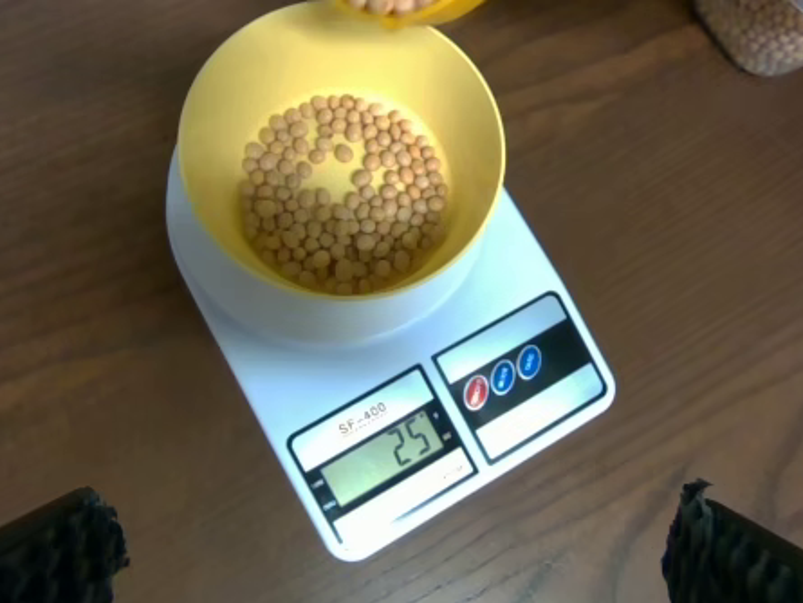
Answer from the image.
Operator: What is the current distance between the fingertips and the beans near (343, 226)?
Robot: Approximately 16.6 centimetres.
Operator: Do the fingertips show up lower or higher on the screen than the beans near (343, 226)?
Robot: Lower.
